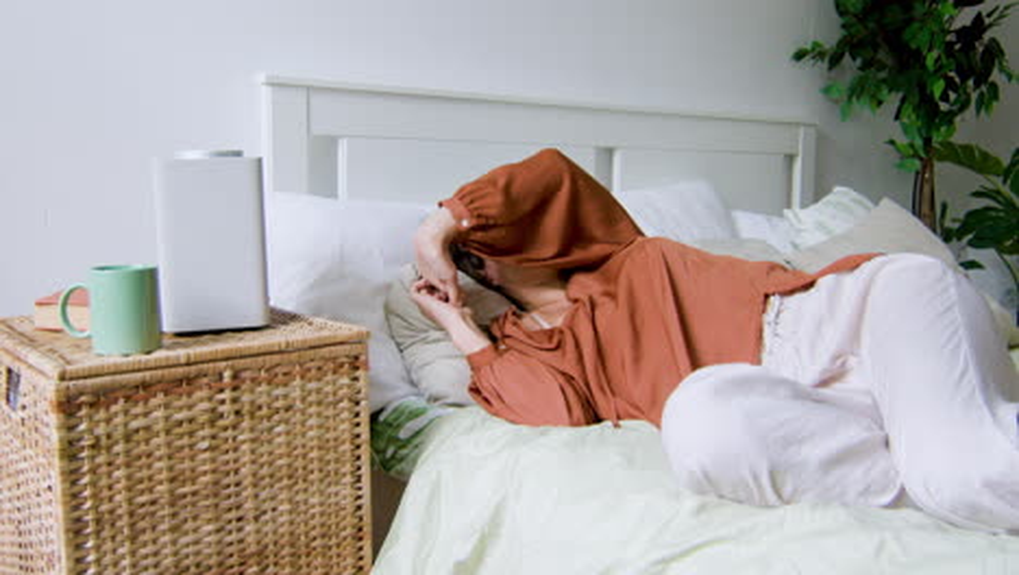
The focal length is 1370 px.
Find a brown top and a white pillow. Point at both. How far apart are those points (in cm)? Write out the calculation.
Brown top: at (608, 295), depth ~ 246.2 cm
White pillow: at (342, 271), depth ~ 242.8 cm
Difference in the image plane ~ 47.5 cm
Depth difference = 246.2 - 242.8 = 3.4 cm
Straight-line distance = sqrt(difference in the image plane**2 + depth difference**2) = sqrt(47.5**2 + 3.4**2) = 47.6 cm
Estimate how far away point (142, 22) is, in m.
2.57
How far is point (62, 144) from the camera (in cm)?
248.6
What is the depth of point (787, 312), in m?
2.20
